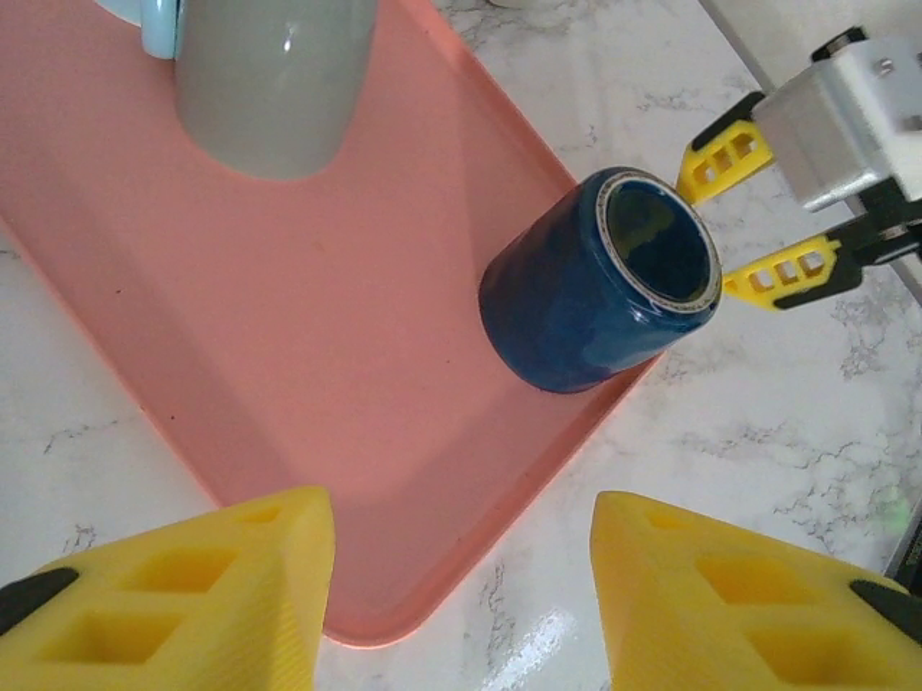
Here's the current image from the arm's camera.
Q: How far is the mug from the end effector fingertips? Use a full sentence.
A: The mug sits 15.4 cm from the gripper's fingertips.
